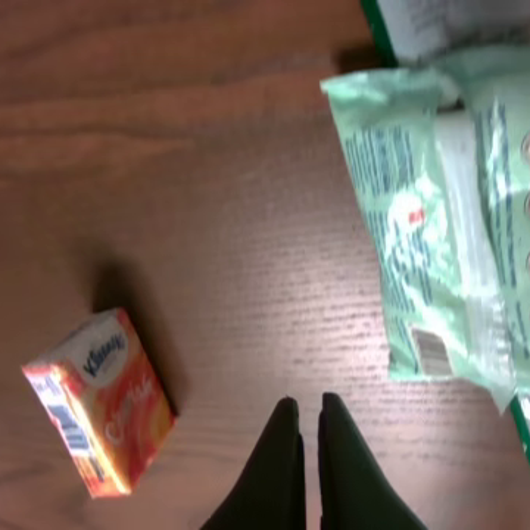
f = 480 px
<question>what's the camera-frame offset from the small orange packet at pixel (93, 380) to the pale green wipes pack at pixel (473, 177) (left/right, up/down, forward/back)? A rough figure will do.</question>
<answer>14 cm to the right; 8 cm up; 6 cm back</answer>
<question>Can you confirm whether the small orange packet at pixel (93, 380) is narrower than 2 cm?</question>
<answer>no</answer>
